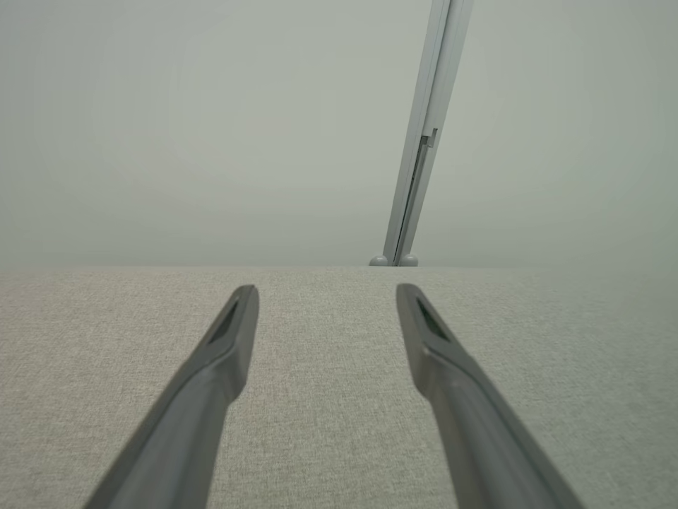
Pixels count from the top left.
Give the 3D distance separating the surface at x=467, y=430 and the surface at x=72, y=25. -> ~684 mm.
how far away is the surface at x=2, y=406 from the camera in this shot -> ~196 mm.
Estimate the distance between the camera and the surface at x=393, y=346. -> ~280 mm.
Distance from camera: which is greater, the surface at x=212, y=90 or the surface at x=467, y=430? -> The surface at x=212, y=90.
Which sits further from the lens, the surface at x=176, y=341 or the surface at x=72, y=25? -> The surface at x=72, y=25.
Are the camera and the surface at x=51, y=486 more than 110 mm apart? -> Yes.
